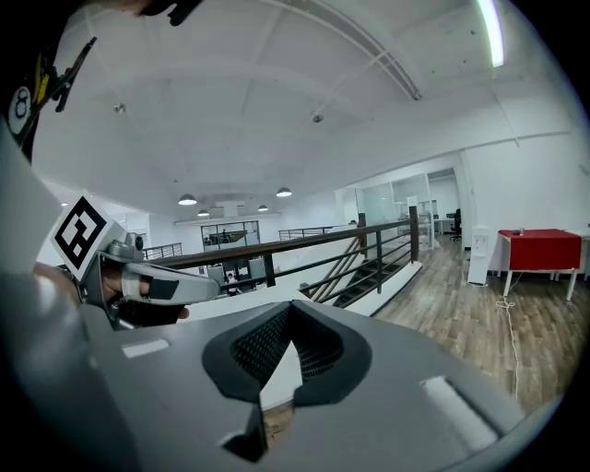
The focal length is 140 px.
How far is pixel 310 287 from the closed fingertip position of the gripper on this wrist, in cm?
106.5

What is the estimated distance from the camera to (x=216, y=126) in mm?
2565

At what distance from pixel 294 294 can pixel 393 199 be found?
202.64 inches

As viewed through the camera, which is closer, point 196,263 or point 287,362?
point 287,362

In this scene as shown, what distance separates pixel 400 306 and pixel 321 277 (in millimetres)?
1753

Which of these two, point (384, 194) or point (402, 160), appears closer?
point (402, 160)

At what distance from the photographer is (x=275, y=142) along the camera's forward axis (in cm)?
353.6

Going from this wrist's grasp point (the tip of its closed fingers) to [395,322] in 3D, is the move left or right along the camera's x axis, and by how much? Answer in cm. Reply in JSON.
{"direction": "right", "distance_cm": 110.5}

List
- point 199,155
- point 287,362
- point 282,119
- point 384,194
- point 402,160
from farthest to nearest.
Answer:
point 384,194 > point 199,155 > point 282,119 > point 402,160 > point 287,362

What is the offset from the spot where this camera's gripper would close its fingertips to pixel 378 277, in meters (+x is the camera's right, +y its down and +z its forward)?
(1.106, 0.525, 1.513)

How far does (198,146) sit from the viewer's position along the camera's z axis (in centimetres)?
298.2

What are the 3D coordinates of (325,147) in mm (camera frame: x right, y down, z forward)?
(1004, -2771, 4005)

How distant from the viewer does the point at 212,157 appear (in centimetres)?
357.1

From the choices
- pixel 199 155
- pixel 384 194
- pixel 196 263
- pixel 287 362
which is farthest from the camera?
pixel 384 194

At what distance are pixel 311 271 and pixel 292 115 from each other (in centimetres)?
357.4

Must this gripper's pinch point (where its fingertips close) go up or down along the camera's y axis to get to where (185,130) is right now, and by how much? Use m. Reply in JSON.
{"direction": "up", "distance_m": 2.535}

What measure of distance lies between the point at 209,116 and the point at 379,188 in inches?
221.64

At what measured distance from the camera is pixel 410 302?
138.5 centimetres

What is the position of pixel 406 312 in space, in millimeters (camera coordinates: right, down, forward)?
(1311, 932, 1244)

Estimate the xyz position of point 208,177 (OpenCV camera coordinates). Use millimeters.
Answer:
(-3218, -2120, 4521)

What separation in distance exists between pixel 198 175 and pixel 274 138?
309.8 centimetres

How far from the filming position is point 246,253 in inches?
32.97

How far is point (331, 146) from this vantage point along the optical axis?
12.796 ft

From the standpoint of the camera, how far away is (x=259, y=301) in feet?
2.12

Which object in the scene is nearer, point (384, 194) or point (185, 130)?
point (185, 130)

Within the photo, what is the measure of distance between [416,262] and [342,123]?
3747 millimetres

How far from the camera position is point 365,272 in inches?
127.03
